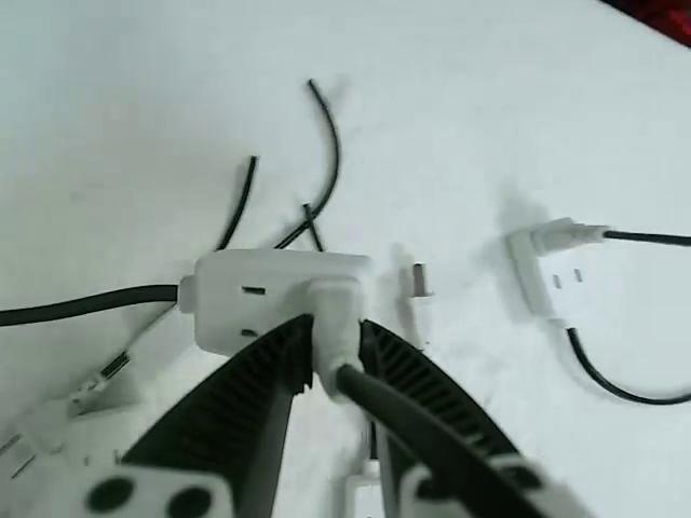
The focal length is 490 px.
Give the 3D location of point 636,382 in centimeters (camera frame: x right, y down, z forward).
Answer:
(16.0, 7.1, 26.6)

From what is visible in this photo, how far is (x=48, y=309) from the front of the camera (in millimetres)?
227

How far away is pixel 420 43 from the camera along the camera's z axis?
0.895 ft

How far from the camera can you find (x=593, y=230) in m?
0.228

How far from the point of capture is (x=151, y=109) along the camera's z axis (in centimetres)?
25.1

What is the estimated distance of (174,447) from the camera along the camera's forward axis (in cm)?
8.3

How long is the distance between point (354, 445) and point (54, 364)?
0.150 meters

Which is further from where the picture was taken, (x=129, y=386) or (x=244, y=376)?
(x=129, y=386)

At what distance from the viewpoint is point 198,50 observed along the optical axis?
257 mm

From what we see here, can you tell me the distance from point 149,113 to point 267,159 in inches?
2.49

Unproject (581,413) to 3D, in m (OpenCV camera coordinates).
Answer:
(0.128, 0.086, 0.260)

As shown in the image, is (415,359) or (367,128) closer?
(415,359)

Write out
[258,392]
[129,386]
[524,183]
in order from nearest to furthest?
[258,392], [129,386], [524,183]

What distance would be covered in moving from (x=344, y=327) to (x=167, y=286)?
0.144 m

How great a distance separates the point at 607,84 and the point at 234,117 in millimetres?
212

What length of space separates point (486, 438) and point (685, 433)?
24.9 centimetres

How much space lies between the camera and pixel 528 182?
272 millimetres

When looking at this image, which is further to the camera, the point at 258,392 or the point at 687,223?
the point at 687,223

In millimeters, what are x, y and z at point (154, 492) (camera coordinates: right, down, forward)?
(-27, 35, 72)

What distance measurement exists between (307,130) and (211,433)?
197 millimetres

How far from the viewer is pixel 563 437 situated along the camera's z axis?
0.845ft

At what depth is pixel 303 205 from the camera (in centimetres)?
25.1

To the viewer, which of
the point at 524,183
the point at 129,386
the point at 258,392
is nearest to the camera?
the point at 258,392
